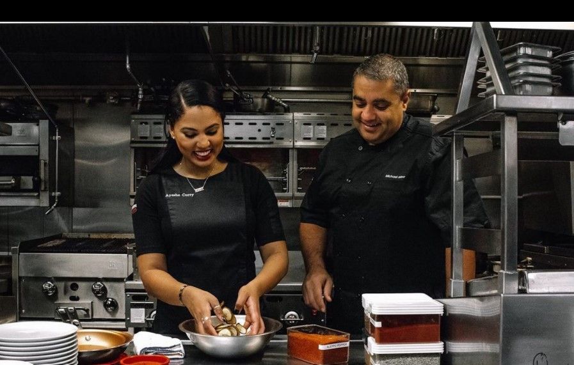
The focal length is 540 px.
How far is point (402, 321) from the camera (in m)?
1.388
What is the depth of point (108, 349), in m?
1.600
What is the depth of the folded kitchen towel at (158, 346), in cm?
158.2
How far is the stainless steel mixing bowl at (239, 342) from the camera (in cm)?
152.4
